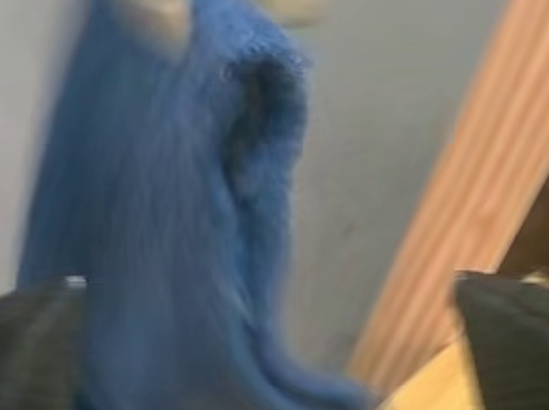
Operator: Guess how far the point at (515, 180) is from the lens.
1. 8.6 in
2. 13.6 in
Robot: 2.
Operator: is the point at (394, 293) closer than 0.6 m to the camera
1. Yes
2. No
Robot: 1.
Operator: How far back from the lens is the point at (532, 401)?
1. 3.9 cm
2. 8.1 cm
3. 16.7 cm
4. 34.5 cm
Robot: 2.
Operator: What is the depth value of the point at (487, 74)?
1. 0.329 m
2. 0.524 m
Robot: 1.
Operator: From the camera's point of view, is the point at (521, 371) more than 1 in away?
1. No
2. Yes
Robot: 2.
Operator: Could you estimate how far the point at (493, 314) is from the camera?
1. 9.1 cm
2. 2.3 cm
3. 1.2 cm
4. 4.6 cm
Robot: 1.
